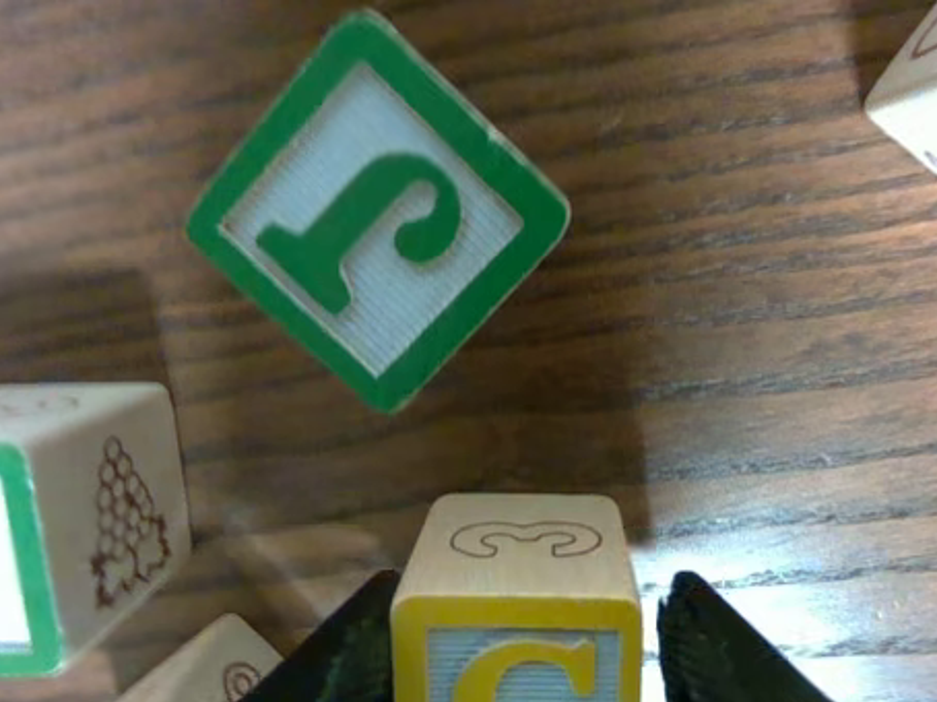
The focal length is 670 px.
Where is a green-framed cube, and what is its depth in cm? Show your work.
Pixel: (376, 207)
Opposite edges: (267, 111), (486, 318)
Apparent span = sqrt((486 - 267)**2 + (318 - 111)**2) = 301 px
Actual span ~ 3.0 cm
Distance from the camera = focal length * actual span / apparent span = 670 * 3.0 / 301 = 6.7 cm
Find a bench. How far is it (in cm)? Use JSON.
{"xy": [855, 413], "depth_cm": 10.2}
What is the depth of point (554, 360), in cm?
10.2
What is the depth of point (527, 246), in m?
0.068
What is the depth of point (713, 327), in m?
0.100
